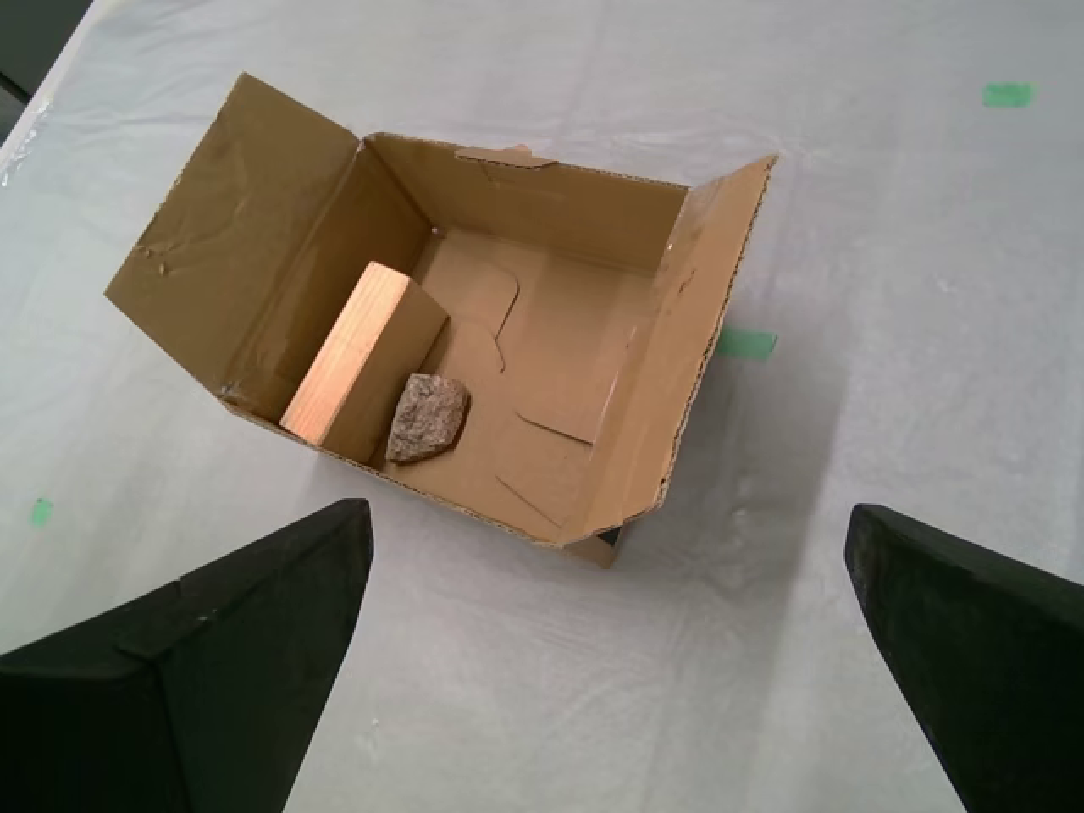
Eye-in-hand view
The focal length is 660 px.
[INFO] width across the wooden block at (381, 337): 0.060 m
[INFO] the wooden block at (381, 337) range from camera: 0.426 m
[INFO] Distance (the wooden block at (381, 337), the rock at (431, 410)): 0.057 m
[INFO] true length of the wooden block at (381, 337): 0.121 m
